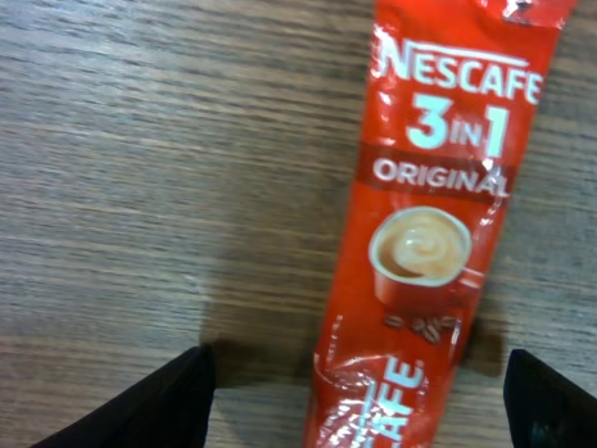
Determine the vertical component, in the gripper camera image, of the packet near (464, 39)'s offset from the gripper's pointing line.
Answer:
2.7 inches up.
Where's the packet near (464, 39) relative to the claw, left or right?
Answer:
Right.
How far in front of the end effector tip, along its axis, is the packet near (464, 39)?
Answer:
0.3 inches.
